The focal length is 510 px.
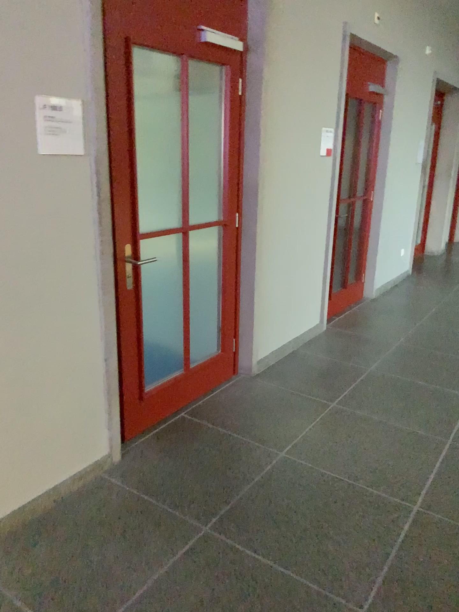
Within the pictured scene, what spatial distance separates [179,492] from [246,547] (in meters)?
0.45

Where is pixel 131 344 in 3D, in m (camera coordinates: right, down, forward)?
(-0.50, 0.23, 2.61)

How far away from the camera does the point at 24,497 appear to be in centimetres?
212

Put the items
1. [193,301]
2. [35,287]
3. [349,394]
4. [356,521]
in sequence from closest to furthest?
[35,287] < [356,521] < [349,394] < [193,301]

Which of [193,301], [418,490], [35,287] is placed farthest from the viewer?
[193,301]

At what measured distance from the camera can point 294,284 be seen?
13.0ft

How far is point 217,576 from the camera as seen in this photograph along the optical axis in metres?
1.88

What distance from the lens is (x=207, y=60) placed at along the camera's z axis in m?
2.70

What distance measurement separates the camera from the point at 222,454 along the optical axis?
264cm

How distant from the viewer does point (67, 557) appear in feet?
6.41

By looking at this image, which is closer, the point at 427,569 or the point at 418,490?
the point at 427,569

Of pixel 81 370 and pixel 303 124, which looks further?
pixel 303 124

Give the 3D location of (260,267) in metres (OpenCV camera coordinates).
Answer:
(0.22, -0.22, 3.48)

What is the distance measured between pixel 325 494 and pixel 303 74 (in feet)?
8.99

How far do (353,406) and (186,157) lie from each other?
6.15ft

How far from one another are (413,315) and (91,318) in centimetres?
357

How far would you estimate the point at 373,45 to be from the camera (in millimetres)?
4430

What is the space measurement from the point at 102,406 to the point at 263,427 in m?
0.95

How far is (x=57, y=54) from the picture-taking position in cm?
191

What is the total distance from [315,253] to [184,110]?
1.75 metres

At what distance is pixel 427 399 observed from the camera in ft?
10.6

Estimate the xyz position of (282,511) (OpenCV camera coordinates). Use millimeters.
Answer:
(235, 932, 2221)

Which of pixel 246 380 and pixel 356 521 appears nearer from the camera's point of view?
pixel 356 521
